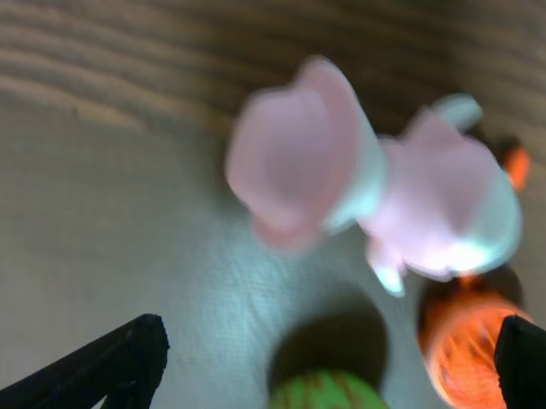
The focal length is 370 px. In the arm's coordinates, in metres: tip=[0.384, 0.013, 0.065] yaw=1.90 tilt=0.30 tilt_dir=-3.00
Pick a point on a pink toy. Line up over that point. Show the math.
Pink toy: pixel (317, 176)
Spot straight below the gripper: (311, 251)
Offset right in the picture ≈ 0.000 m
Offset up in the picture ≈ 0.040 m
Picture right, in the arm's axes = (cos(yaw), sin(yaw)) = (cos(1.90), sin(1.90)) = (-0.323, 0.946)
Picture up, in the arm's axes = (-sin(yaw), cos(yaw)) = (-0.946, -0.323)
Move = offset right × picture right + offset up × picture up = 0.000 × (-0.323, 0.946) + 0.040 × (-0.946, -0.323) = (-0.038, -0.013) m
Goal = tip + move = (0.384, 0.013) + (-0.038, -0.013) = (0.346, 0.000) m
Distance to move = √((-0.038)² + (-0.013)²) = 0.040 m
Lined up before moving (within 0.02 m)? 0.040 ≥ 0.02, so no
